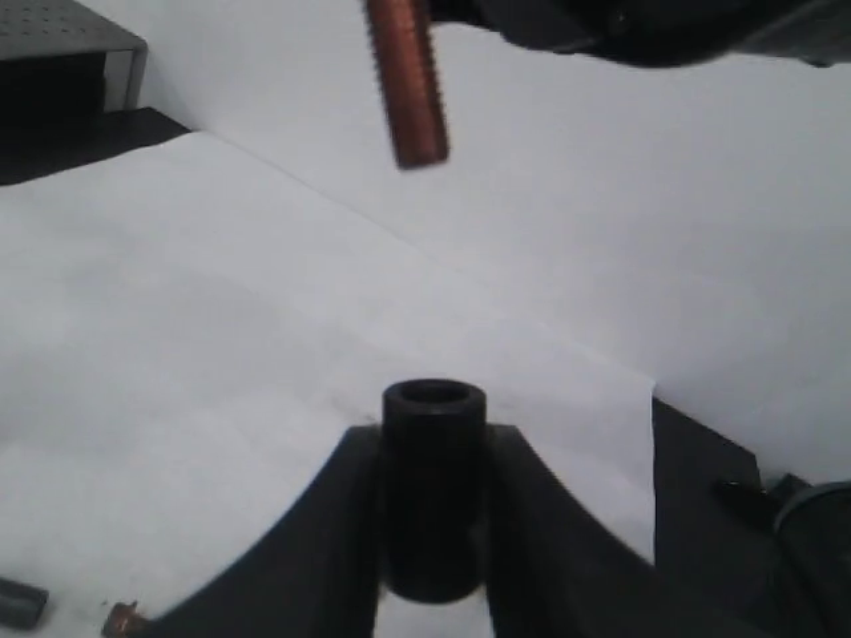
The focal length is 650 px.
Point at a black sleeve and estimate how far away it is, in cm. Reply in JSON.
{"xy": [431, 485], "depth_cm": 10.3}
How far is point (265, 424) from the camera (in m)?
0.434
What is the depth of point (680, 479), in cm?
57.2
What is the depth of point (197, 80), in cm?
71.2
